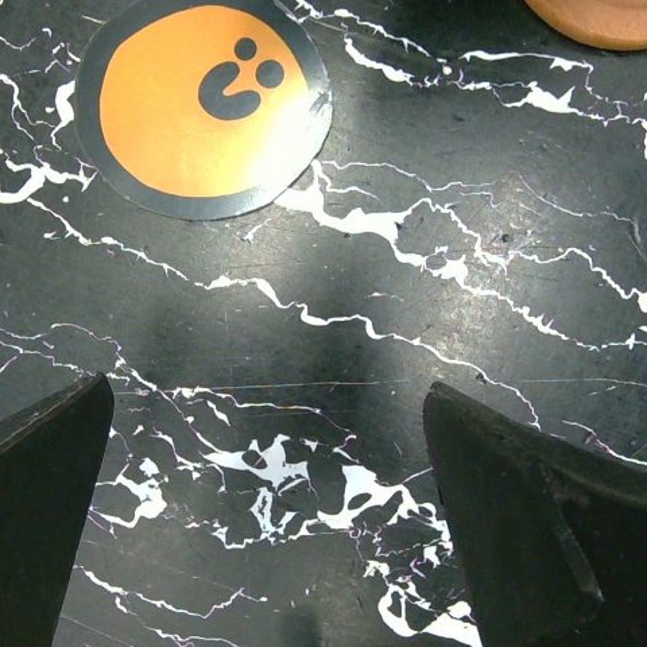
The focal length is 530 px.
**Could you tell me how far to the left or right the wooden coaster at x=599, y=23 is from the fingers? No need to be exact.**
From here, 11 centimeters right.

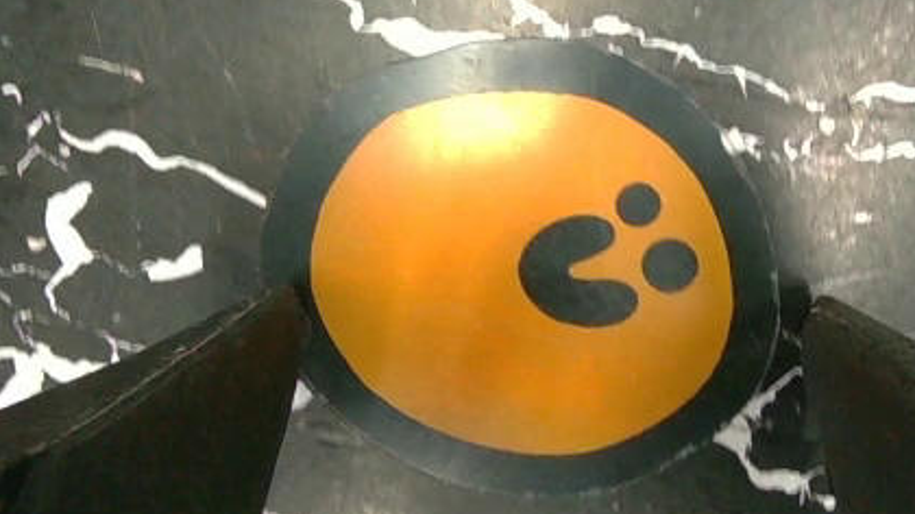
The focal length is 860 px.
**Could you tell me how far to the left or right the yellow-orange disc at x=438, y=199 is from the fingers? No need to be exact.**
From here, 2 centimeters left.

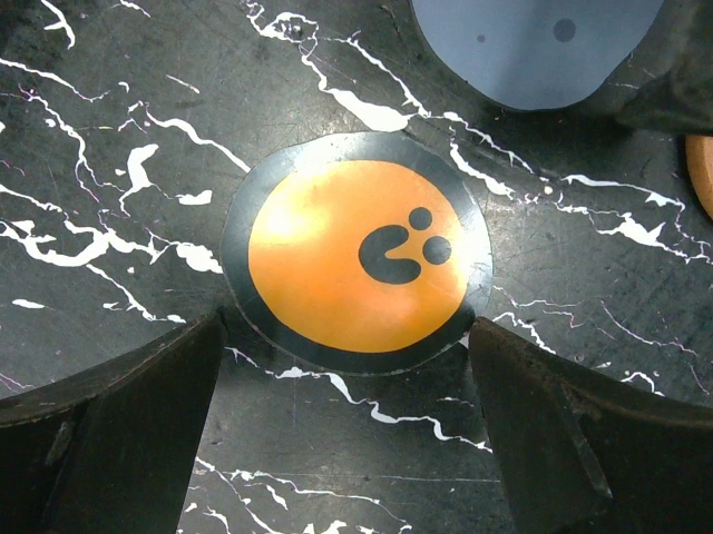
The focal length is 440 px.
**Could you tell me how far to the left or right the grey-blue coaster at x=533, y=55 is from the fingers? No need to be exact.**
From here, 6 centimeters right.

